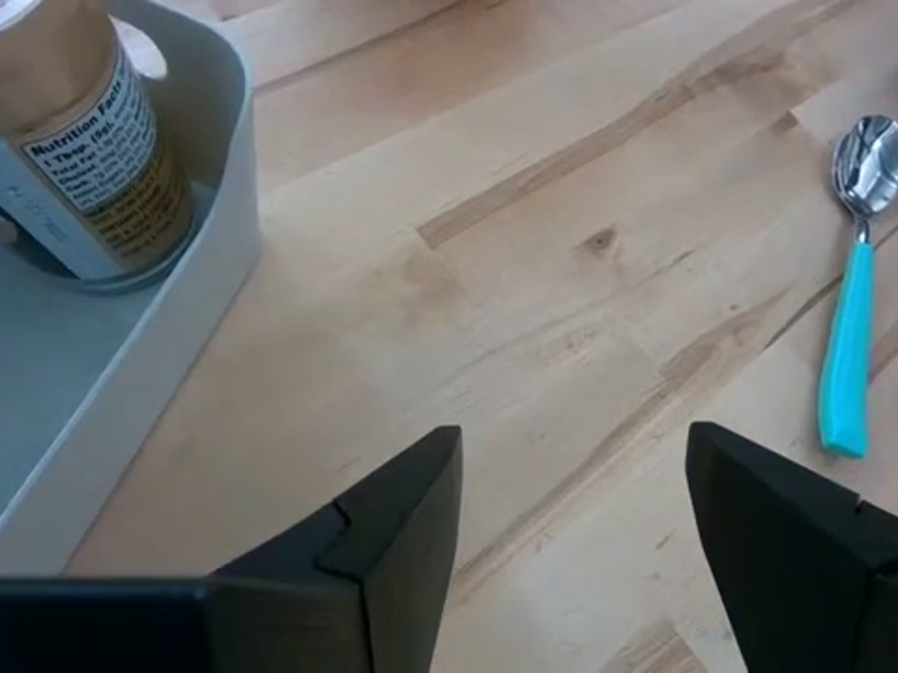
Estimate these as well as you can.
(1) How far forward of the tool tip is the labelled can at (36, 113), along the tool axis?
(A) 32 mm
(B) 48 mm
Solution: (B)
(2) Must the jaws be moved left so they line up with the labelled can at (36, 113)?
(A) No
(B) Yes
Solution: (B)
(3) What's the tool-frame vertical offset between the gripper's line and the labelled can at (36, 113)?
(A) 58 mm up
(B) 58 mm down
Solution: (A)
